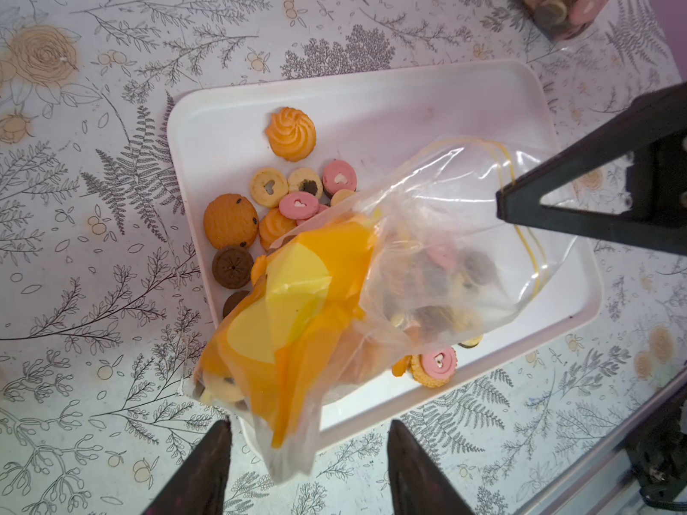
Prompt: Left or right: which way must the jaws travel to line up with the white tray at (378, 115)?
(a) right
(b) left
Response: a

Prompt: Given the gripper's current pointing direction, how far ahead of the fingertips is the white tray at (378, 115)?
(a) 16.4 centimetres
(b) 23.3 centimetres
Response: b

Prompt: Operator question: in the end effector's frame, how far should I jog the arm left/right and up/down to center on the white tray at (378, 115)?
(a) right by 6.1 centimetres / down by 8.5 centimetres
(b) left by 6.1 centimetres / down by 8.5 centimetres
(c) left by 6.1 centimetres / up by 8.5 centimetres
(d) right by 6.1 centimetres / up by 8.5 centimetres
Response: d

